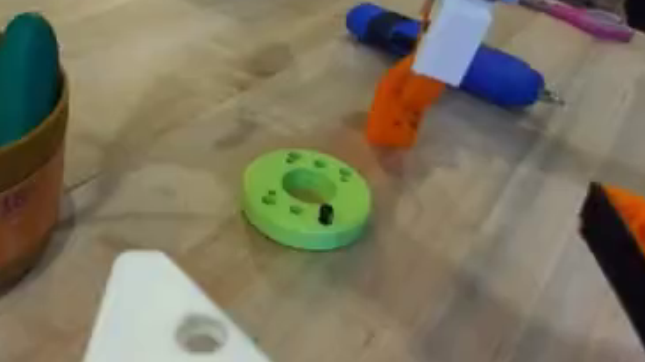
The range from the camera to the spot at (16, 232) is 31.1cm.
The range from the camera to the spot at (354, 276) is 40.2cm.
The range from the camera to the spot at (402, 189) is 48.5cm.
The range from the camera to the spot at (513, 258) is 44.9cm.
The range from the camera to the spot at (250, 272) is 38.3cm.
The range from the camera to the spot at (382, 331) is 37.2cm.
